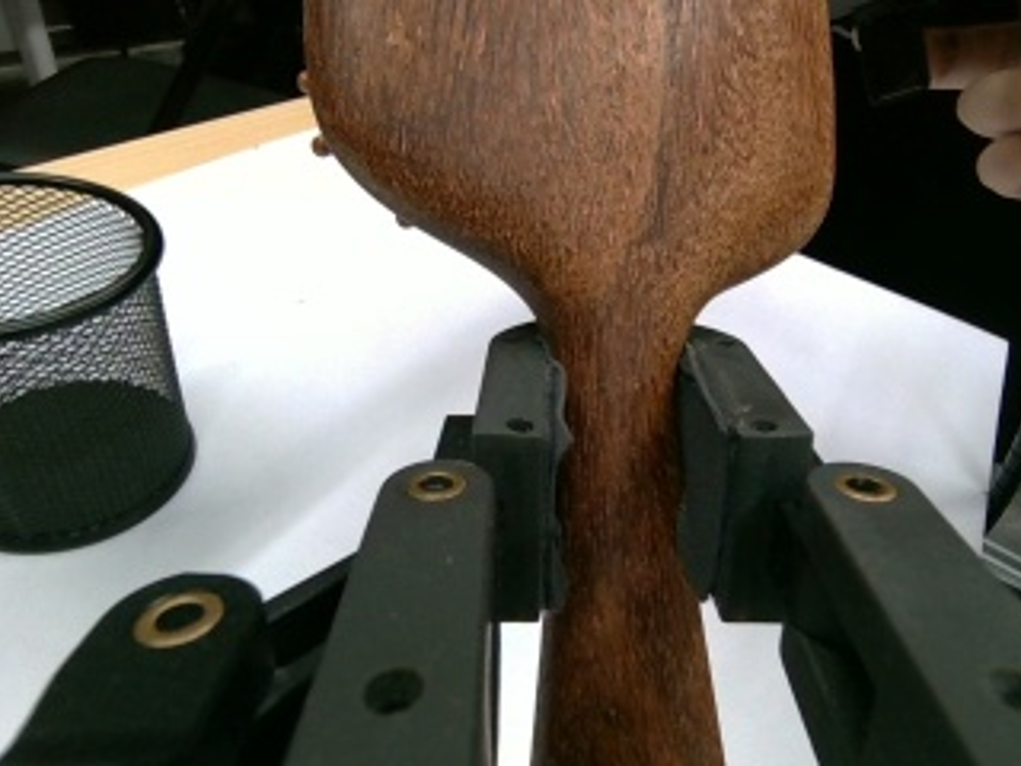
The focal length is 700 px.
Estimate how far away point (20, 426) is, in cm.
20.3
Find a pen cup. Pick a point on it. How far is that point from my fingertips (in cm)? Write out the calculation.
Where the fingertips would meet: at (626, 429), depth ≈ 11.4 cm
Pen cup: at (39, 416), depth ≈ 20.4 cm
Forward = object depth − fingertip depth = 20.4 − 11.4 = 9.0 cm
Right of the fingertips ≈ -16.6 cm
Down from the fingertips ≈ 0.2 cm
Distance = √(forward² + right² + down²) = √(9.0² + (-16.6)² + 0.2²) = 18.9 cm
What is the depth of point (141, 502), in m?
0.251
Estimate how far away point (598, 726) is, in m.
0.079
